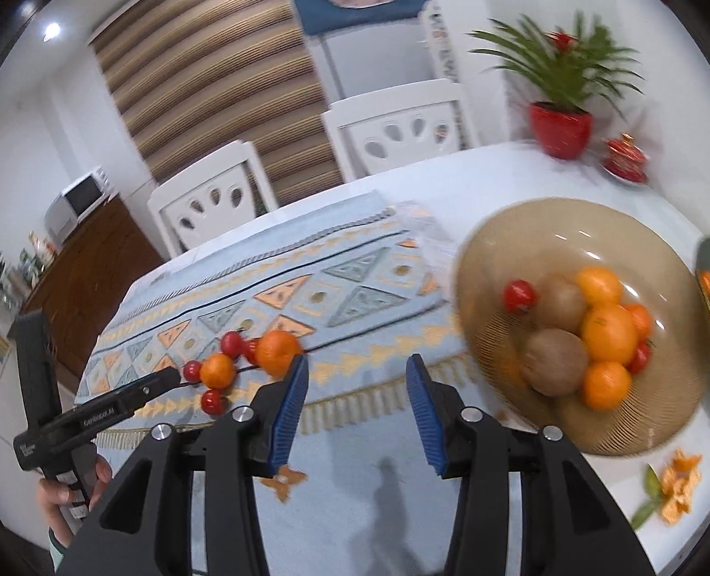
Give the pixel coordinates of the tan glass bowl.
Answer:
[505,247]

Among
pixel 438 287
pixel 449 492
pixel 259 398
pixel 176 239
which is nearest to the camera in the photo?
pixel 259 398

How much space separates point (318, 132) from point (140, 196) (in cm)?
133.8

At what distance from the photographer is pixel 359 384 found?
0.24 m

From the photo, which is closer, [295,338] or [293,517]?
[293,517]

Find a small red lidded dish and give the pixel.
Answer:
[625, 160]

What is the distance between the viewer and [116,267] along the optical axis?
4.007 ft

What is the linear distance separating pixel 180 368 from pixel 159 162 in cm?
181.2

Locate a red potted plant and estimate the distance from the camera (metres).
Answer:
(559, 123), 0.372 metres

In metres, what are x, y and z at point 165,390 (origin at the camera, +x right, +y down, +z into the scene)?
(-0.156, 0.084, 0.182)

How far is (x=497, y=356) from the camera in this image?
0.21 meters

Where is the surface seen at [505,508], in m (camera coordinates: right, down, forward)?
(0.033, 0.048, 0.041)

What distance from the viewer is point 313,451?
0.666ft

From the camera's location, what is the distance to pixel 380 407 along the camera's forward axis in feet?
0.71

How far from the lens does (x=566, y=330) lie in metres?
0.19

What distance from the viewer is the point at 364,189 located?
0.53 meters

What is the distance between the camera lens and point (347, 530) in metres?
0.15

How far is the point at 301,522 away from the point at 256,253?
15.87 inches

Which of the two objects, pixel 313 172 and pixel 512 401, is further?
pixel 313 172

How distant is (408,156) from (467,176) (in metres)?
0.21
